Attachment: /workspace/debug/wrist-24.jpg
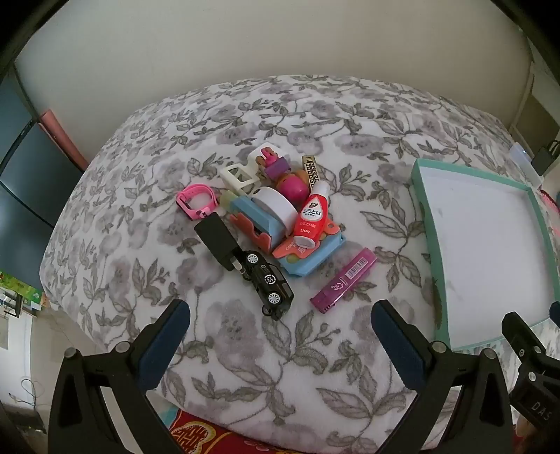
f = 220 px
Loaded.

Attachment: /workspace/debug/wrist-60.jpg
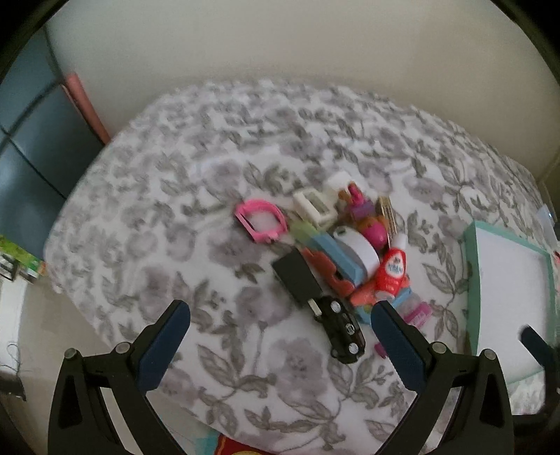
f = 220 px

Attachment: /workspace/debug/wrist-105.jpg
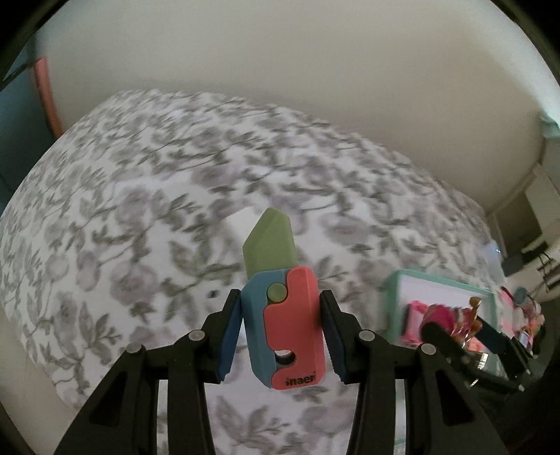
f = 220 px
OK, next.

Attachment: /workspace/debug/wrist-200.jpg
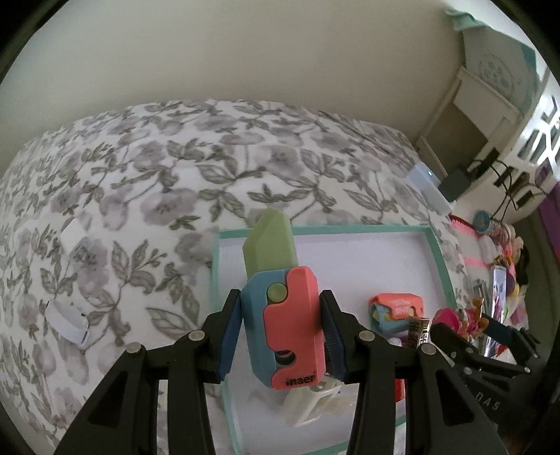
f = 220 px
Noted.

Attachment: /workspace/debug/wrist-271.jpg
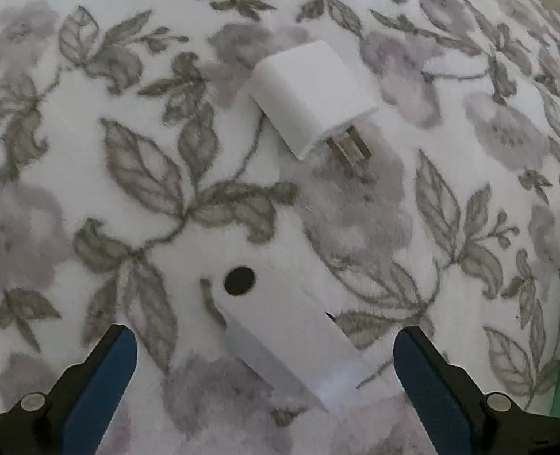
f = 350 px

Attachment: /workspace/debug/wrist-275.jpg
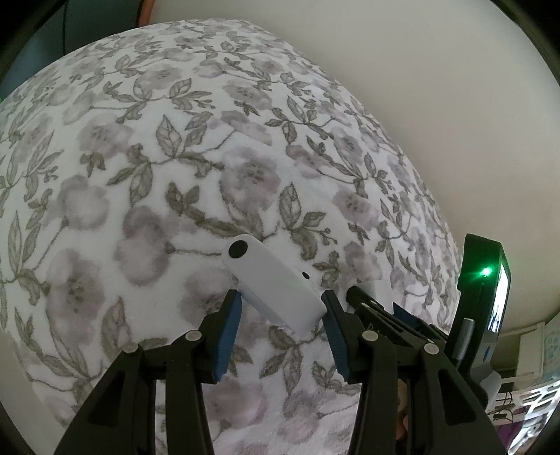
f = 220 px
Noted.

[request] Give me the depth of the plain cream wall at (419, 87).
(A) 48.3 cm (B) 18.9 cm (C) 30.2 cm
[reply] C
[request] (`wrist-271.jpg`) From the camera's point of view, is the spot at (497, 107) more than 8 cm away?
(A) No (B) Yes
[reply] B
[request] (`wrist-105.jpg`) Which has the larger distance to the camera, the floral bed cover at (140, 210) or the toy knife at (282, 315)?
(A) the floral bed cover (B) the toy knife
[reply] A
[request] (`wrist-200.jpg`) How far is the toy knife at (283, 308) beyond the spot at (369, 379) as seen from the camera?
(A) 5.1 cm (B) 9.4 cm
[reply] A
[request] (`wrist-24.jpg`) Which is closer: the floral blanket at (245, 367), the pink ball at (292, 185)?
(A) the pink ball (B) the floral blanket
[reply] B
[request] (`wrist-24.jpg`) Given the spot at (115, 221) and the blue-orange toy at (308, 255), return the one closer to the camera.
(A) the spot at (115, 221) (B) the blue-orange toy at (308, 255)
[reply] B
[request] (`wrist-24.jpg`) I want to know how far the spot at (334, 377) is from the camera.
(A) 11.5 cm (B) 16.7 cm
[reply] B
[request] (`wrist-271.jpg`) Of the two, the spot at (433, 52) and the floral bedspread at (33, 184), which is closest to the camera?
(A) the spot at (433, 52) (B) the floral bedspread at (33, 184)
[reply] B
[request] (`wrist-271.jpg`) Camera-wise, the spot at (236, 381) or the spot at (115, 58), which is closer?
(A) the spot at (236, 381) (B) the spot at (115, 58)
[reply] A
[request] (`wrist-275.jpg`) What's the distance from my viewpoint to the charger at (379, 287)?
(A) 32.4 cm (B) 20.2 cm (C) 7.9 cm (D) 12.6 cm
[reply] B
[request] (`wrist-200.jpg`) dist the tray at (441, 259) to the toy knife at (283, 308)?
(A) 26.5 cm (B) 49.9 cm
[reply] A
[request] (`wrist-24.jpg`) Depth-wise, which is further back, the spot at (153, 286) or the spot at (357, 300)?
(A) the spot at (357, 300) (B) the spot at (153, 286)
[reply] B
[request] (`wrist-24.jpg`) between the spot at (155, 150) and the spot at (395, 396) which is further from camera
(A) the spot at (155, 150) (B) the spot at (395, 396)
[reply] A
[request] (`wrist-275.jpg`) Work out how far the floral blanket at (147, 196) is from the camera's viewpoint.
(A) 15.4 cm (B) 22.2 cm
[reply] A
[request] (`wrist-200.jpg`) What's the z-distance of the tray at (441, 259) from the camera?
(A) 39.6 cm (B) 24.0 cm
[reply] B
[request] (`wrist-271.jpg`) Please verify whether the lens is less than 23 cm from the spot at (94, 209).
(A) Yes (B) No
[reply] A
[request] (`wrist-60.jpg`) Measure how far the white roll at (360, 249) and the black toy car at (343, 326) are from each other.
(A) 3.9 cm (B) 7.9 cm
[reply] B
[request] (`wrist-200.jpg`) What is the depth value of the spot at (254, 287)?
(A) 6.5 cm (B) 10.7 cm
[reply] B
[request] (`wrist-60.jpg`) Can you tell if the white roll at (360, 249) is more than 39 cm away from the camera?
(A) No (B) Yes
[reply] A
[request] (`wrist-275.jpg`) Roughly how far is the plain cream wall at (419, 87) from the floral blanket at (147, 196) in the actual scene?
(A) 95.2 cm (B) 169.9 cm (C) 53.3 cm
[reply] C
